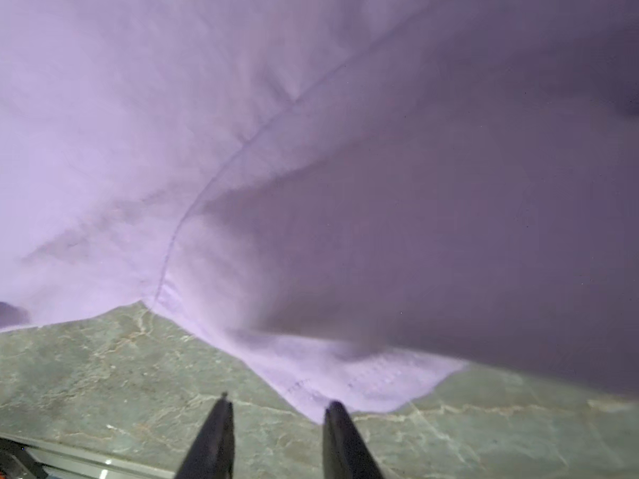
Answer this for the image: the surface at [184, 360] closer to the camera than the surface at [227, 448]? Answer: No
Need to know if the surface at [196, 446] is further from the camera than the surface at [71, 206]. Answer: No
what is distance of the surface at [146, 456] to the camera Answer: Depth: 250 millimetres.
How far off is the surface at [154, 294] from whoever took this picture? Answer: The camera is 144 millimetres from the surface at [154, 294].
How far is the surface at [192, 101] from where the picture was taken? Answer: Roughly 93 millimetres.
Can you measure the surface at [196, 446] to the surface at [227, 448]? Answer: It comes to 9 millimetres.
